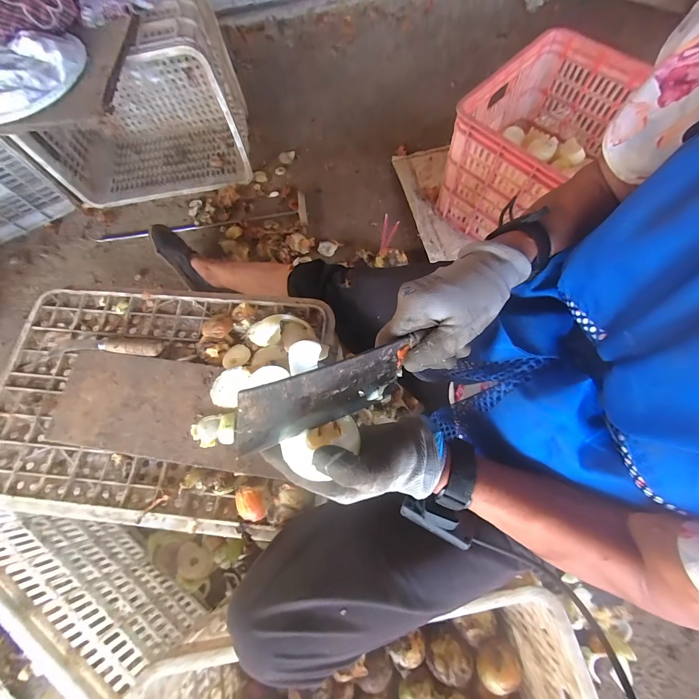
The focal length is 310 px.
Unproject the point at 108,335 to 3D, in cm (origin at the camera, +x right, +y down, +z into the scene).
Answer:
(-38.4, -2.3, 49.5)

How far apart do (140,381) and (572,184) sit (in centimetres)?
58.3

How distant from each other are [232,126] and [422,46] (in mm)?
705

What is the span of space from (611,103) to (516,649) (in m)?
1.034

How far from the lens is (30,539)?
483 millimetres

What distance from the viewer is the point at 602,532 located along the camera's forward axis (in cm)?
24.8

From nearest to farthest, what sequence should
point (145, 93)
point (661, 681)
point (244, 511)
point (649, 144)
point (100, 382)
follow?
point (649, 144)
point (244, 511)
point (100, 382)
point (661, 681)
point (145, 93)

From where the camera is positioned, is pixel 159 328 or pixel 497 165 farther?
pixel 497 165

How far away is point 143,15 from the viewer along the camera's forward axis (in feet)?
2.113

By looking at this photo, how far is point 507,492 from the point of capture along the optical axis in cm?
27.3

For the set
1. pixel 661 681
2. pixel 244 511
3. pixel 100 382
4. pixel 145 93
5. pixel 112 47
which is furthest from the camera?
pixel 145 93

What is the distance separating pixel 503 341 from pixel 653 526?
175 millimetres

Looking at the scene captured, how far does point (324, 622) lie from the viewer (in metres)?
0.292

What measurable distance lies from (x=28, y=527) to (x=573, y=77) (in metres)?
1.328

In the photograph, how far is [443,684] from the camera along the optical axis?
47.8 cm

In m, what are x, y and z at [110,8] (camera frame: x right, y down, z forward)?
(-0.481, -0.686, 0.625)

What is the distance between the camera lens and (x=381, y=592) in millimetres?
292

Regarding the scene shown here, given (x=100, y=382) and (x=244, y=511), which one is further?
(x=100, y=382)

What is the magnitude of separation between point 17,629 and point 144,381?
0.326 m

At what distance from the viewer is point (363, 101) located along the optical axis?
3.245 ft

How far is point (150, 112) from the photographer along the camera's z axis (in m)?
0.937

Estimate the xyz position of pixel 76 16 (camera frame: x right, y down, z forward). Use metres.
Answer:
(-0.526, -0.643, 0.601)

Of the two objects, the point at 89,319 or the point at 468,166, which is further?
the point at 468,166
